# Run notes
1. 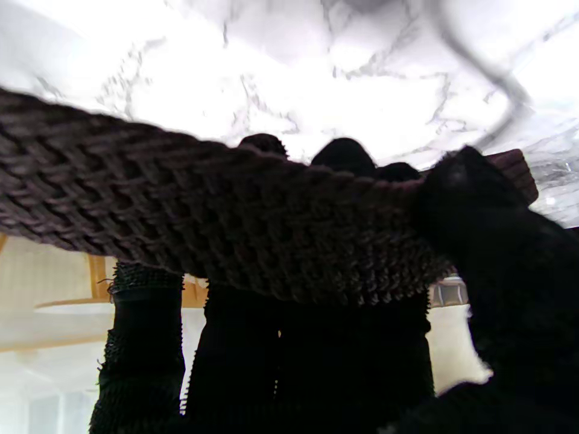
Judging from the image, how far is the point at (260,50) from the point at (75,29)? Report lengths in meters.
0.093
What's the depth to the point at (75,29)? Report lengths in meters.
0.167
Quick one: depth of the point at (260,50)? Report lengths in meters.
0.185
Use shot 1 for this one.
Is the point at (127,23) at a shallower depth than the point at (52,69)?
yes
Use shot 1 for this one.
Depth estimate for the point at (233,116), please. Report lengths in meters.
0.247
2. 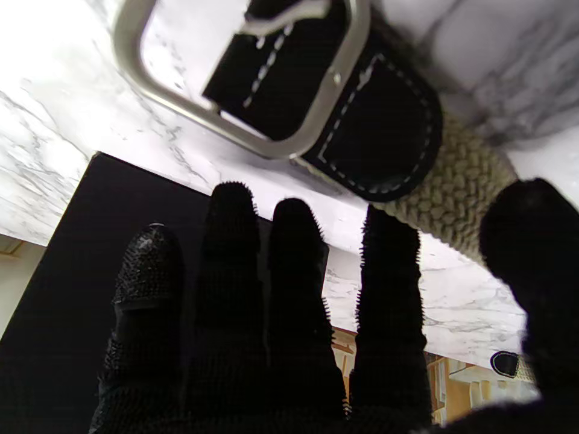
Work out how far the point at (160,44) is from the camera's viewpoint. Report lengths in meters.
0.098
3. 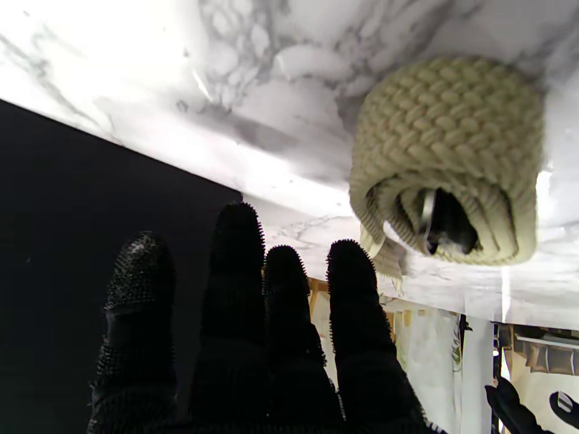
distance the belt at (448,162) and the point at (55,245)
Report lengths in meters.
0.168
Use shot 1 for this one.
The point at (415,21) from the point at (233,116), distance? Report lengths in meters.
0.135
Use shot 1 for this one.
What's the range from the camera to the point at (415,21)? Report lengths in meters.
0.169
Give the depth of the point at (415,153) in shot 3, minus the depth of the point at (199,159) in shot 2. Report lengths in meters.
-0.072
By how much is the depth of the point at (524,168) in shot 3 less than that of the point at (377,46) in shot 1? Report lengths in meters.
0.105
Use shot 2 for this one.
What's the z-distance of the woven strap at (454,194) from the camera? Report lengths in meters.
0.091
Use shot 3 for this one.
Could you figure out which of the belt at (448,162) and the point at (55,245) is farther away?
point at (55,245)
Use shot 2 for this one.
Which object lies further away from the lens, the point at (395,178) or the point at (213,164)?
point at (213,164)
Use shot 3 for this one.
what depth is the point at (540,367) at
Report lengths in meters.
2.283
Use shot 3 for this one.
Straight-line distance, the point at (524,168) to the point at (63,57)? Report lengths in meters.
0.145
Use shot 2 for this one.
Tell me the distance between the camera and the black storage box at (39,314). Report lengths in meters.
0.137
